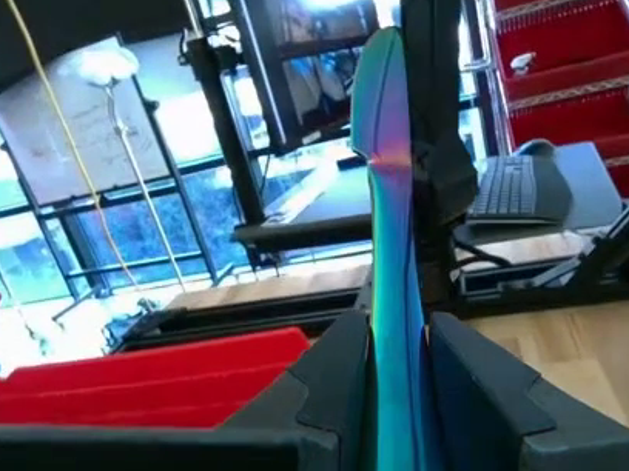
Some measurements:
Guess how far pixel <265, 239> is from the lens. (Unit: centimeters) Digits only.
107.2
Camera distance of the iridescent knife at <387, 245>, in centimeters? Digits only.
11.6
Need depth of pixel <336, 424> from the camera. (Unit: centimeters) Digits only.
6.0
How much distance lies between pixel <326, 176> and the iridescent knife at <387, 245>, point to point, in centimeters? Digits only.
129.0
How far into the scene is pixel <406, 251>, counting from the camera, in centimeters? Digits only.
11.5
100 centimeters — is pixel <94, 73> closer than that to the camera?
No.
